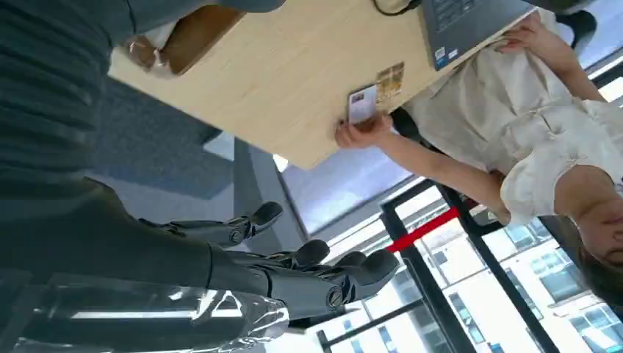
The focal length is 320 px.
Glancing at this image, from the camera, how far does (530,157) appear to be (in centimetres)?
67.8

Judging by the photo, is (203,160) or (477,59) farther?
(203,160)

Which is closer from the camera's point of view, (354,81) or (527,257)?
(354,81)

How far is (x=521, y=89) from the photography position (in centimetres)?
72.0

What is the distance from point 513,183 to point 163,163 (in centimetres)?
159.5

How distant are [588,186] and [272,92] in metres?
0.656

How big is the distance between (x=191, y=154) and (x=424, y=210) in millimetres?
3011

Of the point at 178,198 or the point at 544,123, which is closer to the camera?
the point at 544,123

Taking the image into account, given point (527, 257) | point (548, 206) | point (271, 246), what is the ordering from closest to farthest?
point (548, 206)
point (271, 246)
point (527, 257)

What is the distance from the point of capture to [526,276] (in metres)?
3.027

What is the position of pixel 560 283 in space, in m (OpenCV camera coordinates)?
(2.271, 0.957, 2.877)

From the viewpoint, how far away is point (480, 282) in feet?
10.314

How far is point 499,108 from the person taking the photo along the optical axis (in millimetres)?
736

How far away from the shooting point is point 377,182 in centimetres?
317.8

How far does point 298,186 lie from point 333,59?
6.978ft

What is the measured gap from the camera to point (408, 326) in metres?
3.396

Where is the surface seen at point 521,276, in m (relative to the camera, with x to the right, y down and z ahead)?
(2.028, 0.943, 3.052)

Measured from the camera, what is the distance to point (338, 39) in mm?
444

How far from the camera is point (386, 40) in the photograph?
0.482m

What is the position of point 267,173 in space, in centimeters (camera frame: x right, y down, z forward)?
(-22.7, -2.5, 160.8)

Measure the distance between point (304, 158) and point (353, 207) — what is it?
2.939 meters

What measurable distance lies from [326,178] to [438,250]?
1.752m

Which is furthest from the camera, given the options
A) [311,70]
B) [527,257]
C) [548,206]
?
[527,257]
